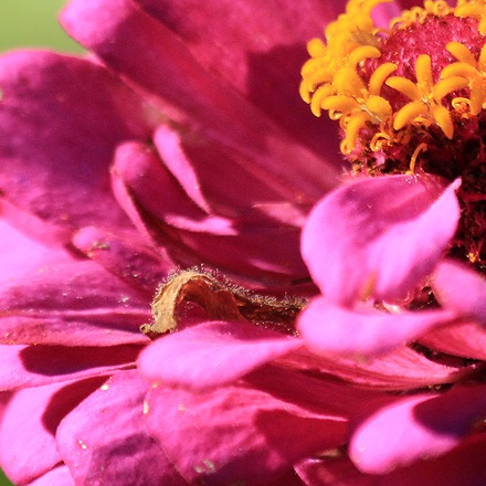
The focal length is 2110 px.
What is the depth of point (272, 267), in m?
0.131
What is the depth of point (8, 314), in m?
0.118
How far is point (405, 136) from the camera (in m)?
0.126
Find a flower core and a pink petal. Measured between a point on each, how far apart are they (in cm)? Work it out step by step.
Flower core: at (477, 117), depth: about 12.6 cm
Pink petal: at (197, 87), depth: about 13.6 cm
Gap in the image plane: about 1.7 cm
Depth gap = 13.6 - 12.6 = 1.0 cm
Total distance = sqrt(gap in the image plane^2 + depth gap^2) = sqrt(1.7^2 + 1.0^2) = 2.0 cm
